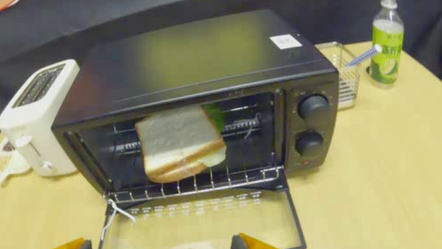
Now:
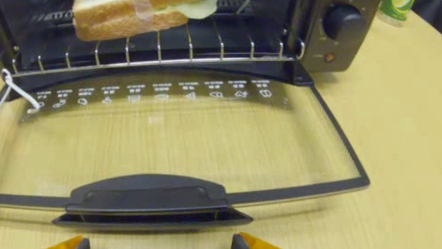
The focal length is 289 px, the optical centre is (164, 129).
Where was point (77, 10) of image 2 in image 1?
[147, 166]
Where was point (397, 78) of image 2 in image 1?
[372, 153]
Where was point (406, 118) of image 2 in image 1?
[371, 190]
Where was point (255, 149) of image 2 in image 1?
[256, 230]
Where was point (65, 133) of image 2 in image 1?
[149, 229]
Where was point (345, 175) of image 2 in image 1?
[311, 240]
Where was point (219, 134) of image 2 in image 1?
[236, 224]
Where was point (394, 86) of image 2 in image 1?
[367, 163]
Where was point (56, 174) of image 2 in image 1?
out of view
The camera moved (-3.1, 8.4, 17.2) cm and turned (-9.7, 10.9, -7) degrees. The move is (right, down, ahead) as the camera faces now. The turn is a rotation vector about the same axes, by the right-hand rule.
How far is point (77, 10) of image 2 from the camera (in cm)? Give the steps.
In image 1: (147, 166)
Lens distortion: too large to triangulate
Depth ≈ 18.1 cm
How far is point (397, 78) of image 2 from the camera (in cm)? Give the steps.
In image 1: (372, 153)
Lens distortion: too large to triangulate
Depth ≈ 25.7 cm
